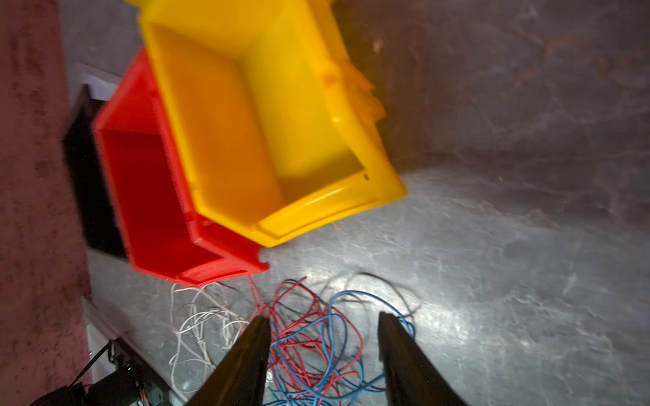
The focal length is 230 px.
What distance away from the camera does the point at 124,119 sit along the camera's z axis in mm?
219

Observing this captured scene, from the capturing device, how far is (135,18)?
31.4cm

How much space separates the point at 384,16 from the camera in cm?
15.5

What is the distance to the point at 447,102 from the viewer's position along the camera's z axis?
142 mm

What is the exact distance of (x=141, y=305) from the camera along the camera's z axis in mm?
408

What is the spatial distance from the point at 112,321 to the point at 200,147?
1.877ft

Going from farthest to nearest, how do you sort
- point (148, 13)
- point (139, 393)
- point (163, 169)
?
1. point (139, 393)
2. point (163, 169)
3. point (148, 13)

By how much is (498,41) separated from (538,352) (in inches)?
6.64

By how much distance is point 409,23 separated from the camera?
0.485 ft

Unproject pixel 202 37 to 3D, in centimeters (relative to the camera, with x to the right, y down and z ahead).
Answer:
(-9.5, -12.1, 18.3)

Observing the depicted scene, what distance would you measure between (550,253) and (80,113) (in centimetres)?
43.0

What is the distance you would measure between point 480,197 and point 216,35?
226mm

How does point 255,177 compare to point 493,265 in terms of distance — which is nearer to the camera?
point 493,265

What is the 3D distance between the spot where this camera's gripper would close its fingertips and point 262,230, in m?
0.095

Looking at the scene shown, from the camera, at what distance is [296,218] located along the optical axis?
0.531 feet

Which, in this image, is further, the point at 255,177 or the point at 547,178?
the point at 255,177

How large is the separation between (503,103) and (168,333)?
0.491 metres

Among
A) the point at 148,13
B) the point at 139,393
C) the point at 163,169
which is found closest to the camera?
the point at 148,13

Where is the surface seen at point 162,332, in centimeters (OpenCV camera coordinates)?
(-26.1, 20.7, 37.7)

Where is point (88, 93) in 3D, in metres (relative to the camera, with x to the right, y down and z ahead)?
(-0.235, -0.099, 0.230)

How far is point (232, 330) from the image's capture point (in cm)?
27.8

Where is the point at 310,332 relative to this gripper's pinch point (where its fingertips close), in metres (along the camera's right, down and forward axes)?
(-0.011, 0.068, 0.122)

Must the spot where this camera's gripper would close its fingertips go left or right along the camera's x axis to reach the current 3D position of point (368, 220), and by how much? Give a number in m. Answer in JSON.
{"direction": "right", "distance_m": 0.036}

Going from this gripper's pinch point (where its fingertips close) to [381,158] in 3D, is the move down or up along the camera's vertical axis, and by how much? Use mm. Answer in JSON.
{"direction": "up", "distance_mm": 69}

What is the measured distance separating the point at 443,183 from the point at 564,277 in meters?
0.077

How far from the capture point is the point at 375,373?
0.619 ft

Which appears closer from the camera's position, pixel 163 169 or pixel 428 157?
pixel 428 157
